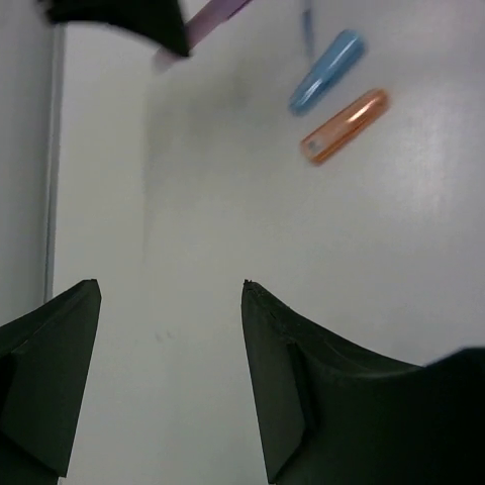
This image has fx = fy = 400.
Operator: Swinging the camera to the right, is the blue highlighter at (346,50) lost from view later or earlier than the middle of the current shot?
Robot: Later.
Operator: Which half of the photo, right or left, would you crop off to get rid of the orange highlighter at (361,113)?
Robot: Right.
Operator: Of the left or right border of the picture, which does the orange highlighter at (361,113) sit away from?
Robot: Left.
